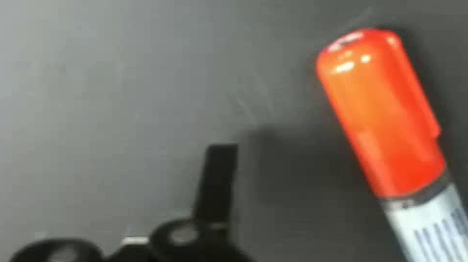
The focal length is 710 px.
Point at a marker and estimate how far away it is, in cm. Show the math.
Pixel: (367, 75)
Edge pixels: (382, 204), (449, 174)
Apparent size = √((449 - 382)² + (204 - 174)²) = 73 px
True size ≈ 1.7 cm
Distance from the camera = focal length · true size / apparent size = 710 · 1.7 / 73 = 16.5 cm
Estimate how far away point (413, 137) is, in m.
0.157
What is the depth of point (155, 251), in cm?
11.4
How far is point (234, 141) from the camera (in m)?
0.176
